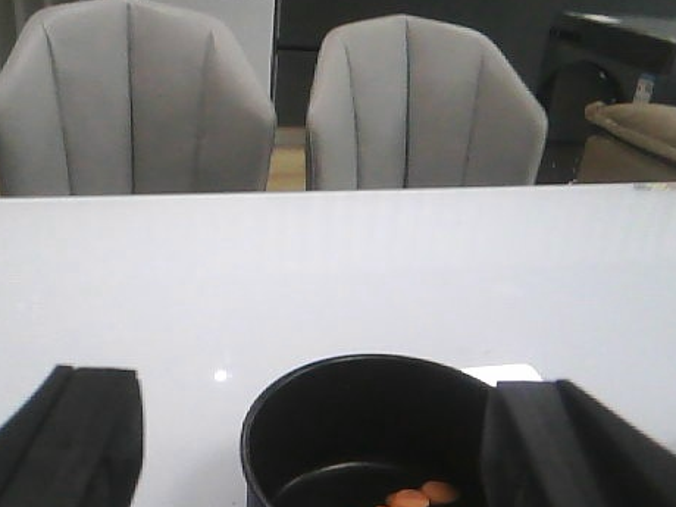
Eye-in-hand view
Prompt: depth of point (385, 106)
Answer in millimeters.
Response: 1383 millimeters.

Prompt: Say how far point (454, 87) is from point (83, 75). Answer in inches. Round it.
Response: 27 inches.

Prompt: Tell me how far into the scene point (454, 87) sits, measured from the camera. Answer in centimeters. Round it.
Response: 140 centimeters.

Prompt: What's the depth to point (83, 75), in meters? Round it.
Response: 1.23 meters.

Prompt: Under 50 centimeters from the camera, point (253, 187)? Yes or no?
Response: No.

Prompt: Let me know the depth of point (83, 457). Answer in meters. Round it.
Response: 0.09 meters.

